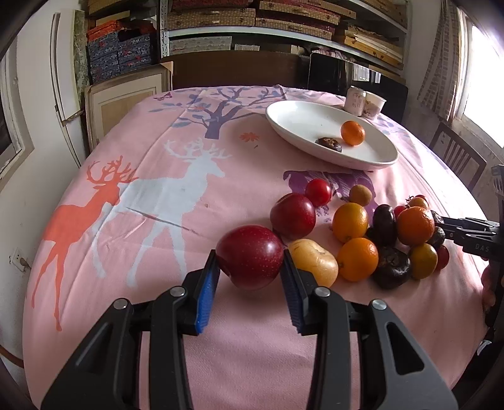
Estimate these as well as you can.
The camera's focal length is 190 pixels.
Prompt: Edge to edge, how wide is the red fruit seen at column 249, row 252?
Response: 3.6 cm

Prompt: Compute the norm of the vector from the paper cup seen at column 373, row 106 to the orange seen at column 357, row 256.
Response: Estimated: 56.8 cm.

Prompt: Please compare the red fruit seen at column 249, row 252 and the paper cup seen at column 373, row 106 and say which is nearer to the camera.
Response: That's the red fruit.

